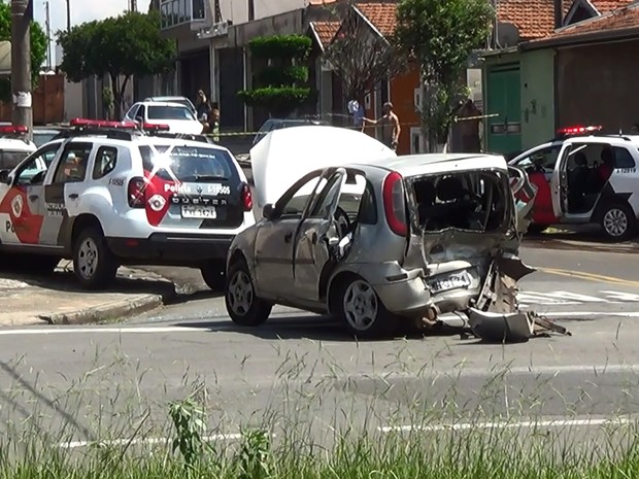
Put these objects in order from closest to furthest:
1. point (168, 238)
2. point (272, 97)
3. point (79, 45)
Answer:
point (168, 238)
point (272, 97)
point (79, 45)

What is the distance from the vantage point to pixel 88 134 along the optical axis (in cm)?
1689

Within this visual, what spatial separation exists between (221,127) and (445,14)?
25.7 meters

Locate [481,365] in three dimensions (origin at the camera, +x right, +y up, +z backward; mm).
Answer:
(1239, -960, -10375)

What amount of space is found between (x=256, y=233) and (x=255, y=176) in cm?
614

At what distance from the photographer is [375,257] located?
1166 centimetres

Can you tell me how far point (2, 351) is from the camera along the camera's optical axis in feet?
37.6

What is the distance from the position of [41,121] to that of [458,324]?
220 ft

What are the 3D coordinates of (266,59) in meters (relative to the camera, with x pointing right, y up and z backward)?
(-1.92, 6.51, -49.06)

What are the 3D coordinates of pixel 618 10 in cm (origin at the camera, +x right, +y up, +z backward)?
(691, 528, -3134)

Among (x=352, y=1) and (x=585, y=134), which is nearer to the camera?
(x=585, y=134)

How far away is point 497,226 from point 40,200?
6.96m

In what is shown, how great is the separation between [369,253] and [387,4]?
1354 inches

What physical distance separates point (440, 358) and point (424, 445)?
4.63 m

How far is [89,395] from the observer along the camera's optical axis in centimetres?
757

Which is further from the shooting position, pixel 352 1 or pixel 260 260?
pixel 352 1

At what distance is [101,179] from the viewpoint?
15922mm

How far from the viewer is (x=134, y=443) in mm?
6090

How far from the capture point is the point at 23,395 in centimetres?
838

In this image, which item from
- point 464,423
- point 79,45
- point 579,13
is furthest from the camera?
point 79,45

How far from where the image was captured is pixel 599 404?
28.5 feet

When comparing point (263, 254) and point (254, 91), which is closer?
point (263, 254)

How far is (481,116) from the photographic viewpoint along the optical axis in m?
32.4
